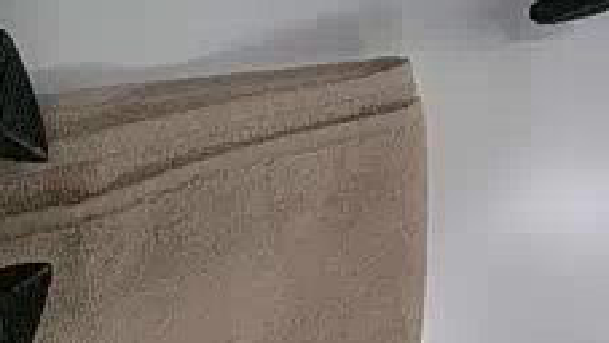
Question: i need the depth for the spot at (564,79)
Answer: 42.8 cm

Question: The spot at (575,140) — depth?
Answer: 45.5 cm

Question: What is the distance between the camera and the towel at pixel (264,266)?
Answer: 26.0 cm

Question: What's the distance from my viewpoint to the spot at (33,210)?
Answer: 19.6 cm

